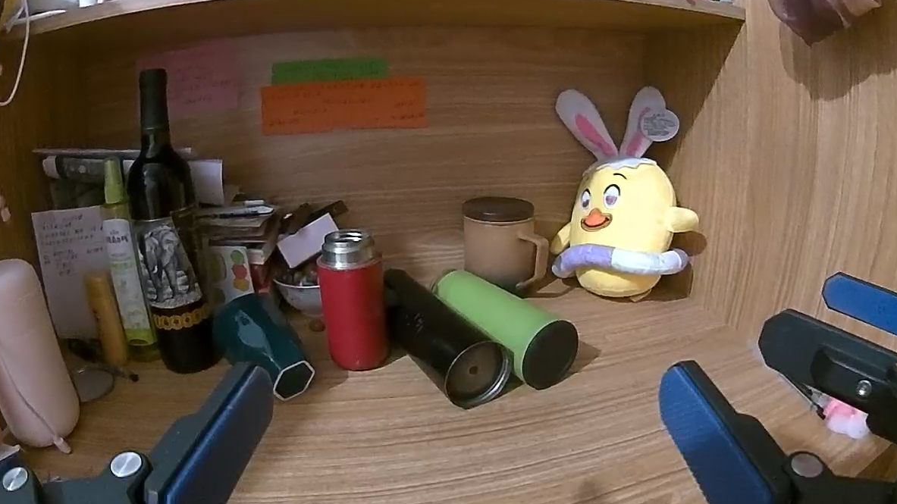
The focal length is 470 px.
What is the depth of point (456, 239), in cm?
64.3
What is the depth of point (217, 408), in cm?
8.3
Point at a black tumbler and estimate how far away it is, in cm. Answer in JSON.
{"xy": [468, 367], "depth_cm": 37.6}
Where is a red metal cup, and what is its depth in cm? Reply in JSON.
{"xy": [351, 264], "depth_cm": 40.5}
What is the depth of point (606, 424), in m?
0.35
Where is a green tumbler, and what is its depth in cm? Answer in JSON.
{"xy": [541, 339], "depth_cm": 38.7}
